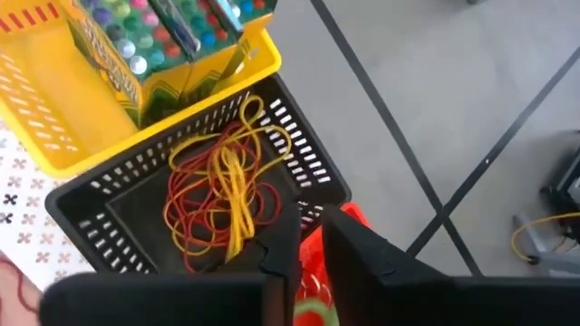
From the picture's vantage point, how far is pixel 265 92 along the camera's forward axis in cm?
21.7

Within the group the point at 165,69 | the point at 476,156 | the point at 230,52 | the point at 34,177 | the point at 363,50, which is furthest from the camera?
the point at 476,156

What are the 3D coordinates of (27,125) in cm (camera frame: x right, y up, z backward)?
(-13.3, 2.0, -14.9)

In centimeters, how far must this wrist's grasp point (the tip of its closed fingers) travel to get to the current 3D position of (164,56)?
9.5

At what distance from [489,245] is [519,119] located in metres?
0.983

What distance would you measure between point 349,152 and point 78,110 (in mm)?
1359

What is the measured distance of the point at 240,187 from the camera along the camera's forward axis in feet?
0.744

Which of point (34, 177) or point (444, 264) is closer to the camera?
point (34, 177)

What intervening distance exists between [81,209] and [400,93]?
1.720 meters

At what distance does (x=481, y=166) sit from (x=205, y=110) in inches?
84.89

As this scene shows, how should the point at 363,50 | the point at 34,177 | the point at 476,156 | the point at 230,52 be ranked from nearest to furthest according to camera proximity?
1. the point at 230,52
2. the point at 34,177
3. the point at 363,50
4. the point at 476,156

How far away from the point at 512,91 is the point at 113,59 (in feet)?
8.698

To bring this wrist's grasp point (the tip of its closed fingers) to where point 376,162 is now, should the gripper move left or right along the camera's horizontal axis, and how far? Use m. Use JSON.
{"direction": "right", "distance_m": 0.455}

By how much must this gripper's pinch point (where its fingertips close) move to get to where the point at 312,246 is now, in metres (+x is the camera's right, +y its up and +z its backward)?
(0.011, -0.054, -0.148)

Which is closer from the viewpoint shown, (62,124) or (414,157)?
(62,124)

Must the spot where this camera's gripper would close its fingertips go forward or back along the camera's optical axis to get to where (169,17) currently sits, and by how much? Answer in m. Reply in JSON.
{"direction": "forward", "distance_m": 0.020}

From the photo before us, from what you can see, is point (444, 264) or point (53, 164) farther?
point (444, 264)

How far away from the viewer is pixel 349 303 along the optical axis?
75 millimetres

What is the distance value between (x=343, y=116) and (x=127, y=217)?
136.7 centimetres

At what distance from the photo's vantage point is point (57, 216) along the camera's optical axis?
0.485ft

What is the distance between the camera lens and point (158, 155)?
0.640ft

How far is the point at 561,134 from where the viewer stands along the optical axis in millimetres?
2318

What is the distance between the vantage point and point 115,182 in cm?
18.5

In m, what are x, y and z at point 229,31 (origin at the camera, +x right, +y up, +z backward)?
(-0.029, 0.066, -0.144)

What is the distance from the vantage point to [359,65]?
155.2 centimetres

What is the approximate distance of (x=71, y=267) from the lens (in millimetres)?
188

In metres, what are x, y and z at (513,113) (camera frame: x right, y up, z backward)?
(1.626, 0.368, -2.093)
